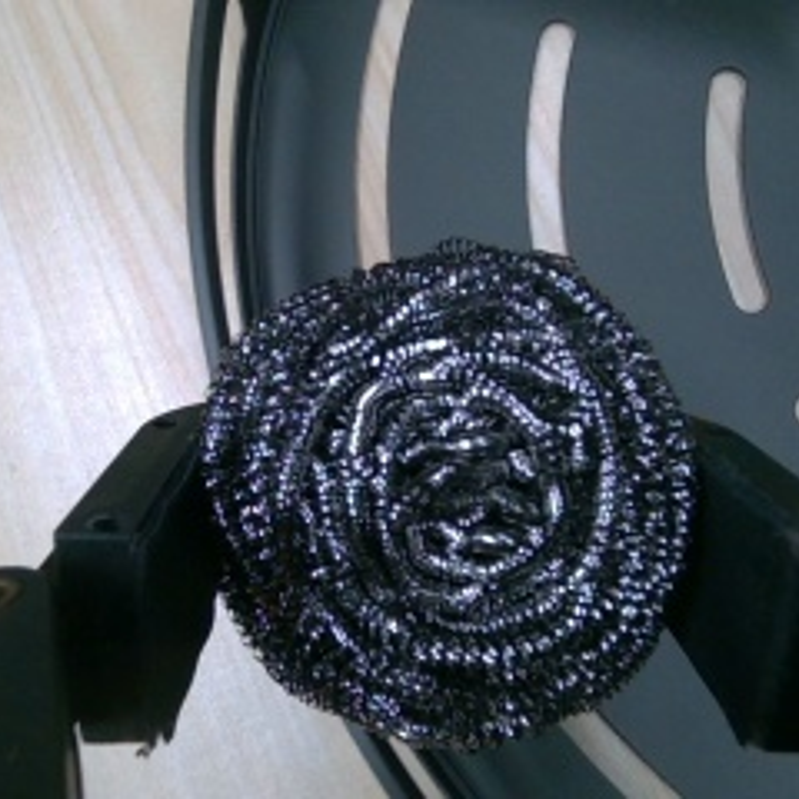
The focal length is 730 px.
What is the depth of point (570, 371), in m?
0.064
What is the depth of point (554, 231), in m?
0.166
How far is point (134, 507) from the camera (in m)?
0.069
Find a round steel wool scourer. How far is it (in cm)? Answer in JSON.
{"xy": [451, 437], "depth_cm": 6.4}
